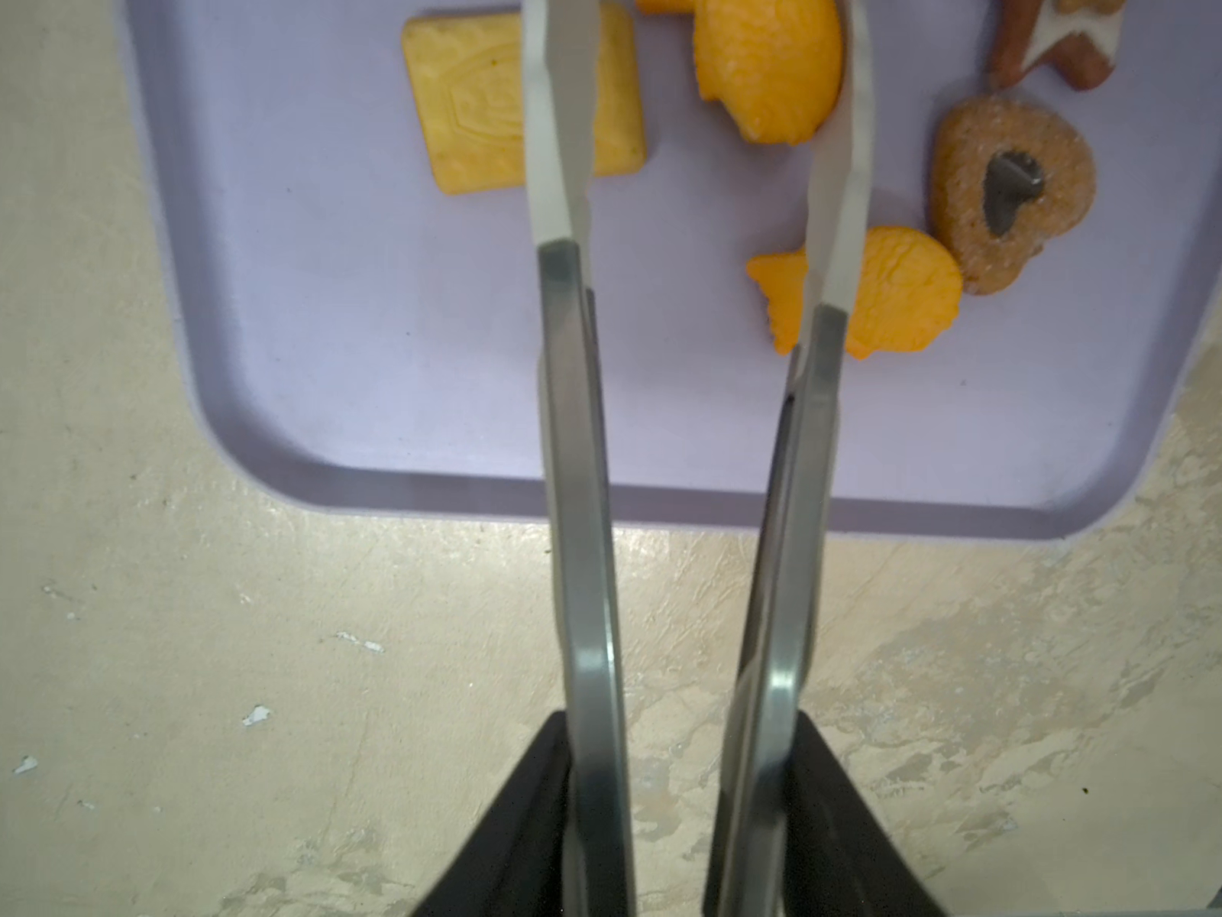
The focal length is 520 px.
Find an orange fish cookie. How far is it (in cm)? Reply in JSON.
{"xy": [765, 46], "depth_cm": 12.1}
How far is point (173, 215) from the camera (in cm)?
13.4
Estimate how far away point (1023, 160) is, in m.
0.152
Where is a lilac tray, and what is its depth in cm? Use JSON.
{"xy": [353, 288], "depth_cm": 15.1}
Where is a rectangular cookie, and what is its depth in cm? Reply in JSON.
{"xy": [460, 52], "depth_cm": 12.9}
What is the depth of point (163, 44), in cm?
12.8
